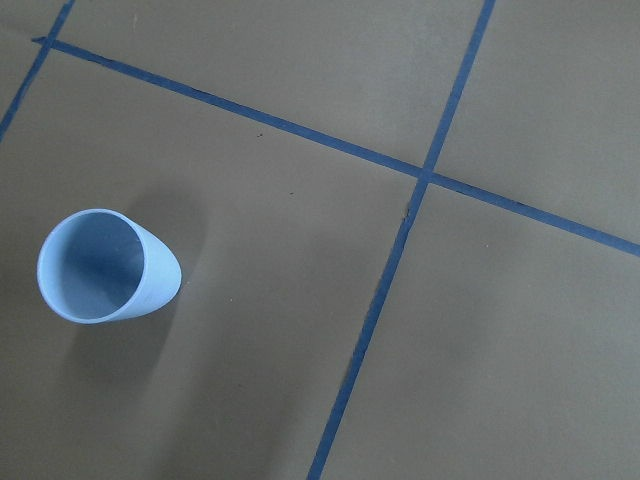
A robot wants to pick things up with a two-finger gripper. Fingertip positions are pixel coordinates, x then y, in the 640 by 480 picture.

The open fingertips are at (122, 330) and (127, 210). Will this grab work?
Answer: Yes

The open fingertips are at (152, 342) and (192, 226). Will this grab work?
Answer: No

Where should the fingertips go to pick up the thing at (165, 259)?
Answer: [[93, 329], [128, 212]]

